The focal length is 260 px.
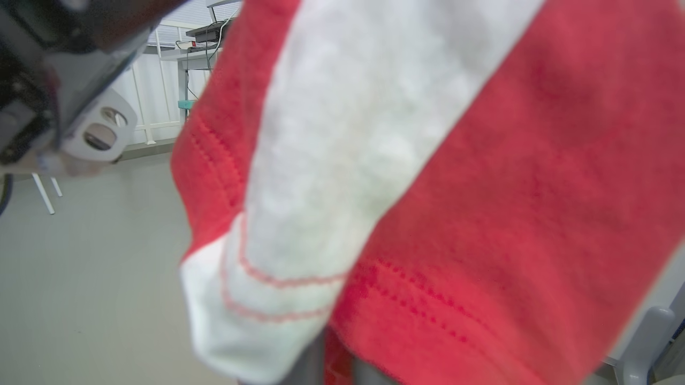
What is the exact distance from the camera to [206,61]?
132.1 cm

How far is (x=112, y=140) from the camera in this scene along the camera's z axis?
0.356 ft

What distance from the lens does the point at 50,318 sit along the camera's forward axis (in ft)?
1.868

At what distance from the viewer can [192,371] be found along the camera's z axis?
19.77 inches
